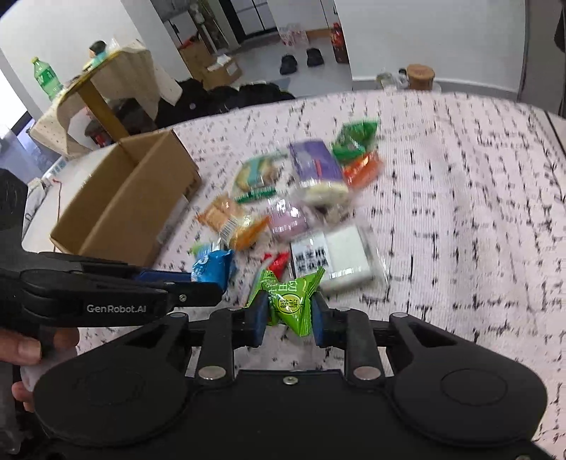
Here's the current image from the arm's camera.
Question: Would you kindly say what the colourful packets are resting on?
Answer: On a white patterned table

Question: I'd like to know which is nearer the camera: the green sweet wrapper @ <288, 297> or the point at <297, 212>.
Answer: green sweet wrapper @ <288, 297>

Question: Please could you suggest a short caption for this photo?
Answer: Gripper holding a shiny green item

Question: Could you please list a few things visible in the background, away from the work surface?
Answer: Green bottle, dark shoes, small cardboard box

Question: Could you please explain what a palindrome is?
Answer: A palindrome is a word or phrase that reads the same forwards and backwards.

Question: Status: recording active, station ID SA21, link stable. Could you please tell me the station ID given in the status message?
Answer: The station ID is SA21.

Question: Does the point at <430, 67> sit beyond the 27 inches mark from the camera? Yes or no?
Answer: yes

